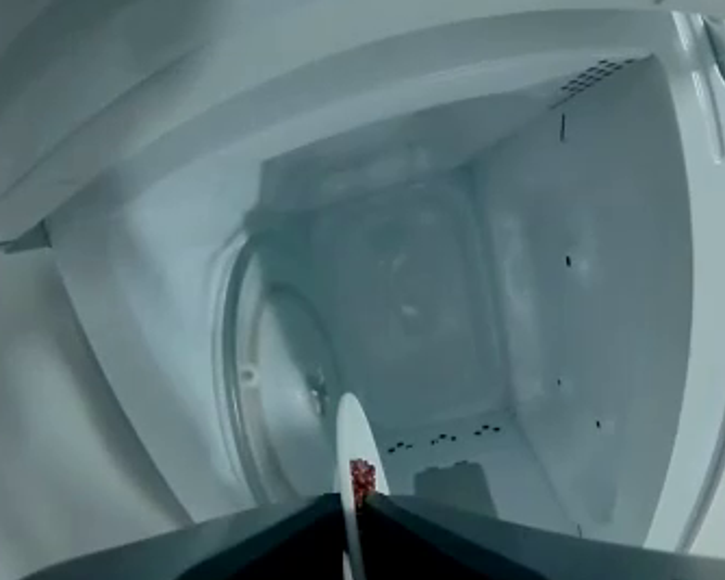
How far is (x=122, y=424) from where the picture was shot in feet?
0.357

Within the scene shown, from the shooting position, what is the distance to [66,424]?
0.085 meters

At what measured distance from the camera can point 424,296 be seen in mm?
346

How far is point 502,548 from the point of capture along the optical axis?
2.19 inches

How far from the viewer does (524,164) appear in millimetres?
208

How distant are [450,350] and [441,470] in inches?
5.09

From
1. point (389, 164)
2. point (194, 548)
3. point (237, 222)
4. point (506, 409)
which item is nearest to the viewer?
point (194, 548)

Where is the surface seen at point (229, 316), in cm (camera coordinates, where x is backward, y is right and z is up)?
(-15.1, -6.5, -1.2)

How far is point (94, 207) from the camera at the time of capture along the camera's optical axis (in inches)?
3.24

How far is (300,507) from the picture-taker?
3.19 inches

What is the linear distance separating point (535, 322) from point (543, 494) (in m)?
0.155

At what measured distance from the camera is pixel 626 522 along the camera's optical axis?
0.136 metres

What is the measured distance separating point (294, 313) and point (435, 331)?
175 mm

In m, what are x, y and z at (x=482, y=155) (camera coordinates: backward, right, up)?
(-0.268, 0.103, 0.117)

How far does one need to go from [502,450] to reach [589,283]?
0.698 feet

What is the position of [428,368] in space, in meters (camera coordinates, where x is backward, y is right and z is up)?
(-0.358, 0.075, -0.087)

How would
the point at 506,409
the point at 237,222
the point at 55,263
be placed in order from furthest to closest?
1. the point at 506,409
2. the point at 237,222
3. the point at 55,263

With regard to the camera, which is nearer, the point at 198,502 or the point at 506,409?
the point at 198,502

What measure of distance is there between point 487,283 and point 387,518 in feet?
0.957

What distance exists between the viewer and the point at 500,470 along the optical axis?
0.280 metres

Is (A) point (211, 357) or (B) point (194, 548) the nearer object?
(B) point (194, 548)

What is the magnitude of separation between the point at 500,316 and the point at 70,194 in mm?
344
